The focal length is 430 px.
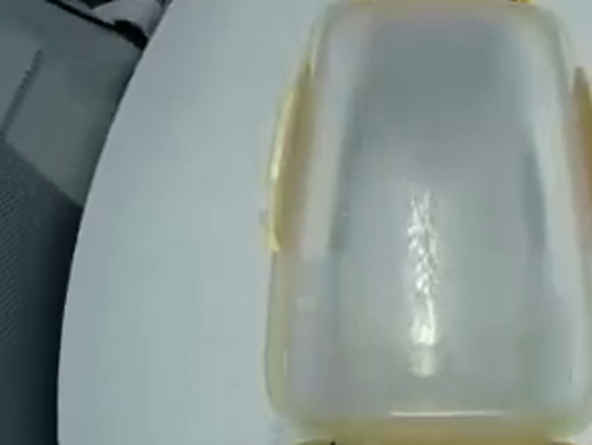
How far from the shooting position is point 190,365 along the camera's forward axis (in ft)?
0.755

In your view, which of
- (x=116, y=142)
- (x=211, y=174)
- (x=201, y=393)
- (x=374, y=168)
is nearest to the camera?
(x=374, y=168)

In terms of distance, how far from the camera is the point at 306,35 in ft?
0.986

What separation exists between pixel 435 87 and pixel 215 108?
162 millimetres

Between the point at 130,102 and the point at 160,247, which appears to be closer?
the point at 160,247

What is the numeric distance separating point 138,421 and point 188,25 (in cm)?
31.2

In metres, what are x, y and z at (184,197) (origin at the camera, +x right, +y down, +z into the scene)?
(-0.073, -0.017, 0.273)

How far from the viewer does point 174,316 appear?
0.244 metres

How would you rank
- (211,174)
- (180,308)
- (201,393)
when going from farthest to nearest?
(211,174), (180,308), (201,393)

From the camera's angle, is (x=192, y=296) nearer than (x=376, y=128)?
No

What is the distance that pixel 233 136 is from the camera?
0.917ft

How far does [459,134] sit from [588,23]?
0.615ft

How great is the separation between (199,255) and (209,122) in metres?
0.096

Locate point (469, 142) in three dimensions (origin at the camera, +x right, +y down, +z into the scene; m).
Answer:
(0.077, -0.038, 0.182)

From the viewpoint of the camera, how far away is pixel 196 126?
29.4cm

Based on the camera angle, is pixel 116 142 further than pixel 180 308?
Yes

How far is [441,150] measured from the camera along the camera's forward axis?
18.5 cm

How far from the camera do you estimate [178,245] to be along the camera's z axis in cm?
26.1

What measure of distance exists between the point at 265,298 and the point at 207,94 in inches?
6.34

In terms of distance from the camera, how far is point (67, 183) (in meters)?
0.318

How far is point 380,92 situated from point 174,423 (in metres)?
0.210

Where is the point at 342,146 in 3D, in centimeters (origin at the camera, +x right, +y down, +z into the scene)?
(2.1, -3.6, 20.2)

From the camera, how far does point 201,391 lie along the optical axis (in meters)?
0.223
